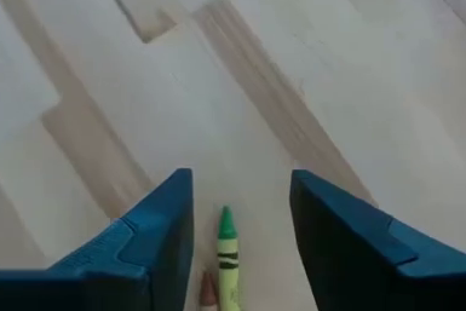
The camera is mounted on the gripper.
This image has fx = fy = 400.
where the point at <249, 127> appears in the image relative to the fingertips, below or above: above
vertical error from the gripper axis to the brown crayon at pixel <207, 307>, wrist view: down: 7.4 cm
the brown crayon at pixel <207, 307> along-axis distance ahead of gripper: 3.1 cm
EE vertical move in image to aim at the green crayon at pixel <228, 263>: down
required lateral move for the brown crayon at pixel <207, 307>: left
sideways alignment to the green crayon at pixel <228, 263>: left: 0.5 cm
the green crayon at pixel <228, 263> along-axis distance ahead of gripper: 3.7 cm
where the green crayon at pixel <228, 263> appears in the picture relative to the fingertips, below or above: below
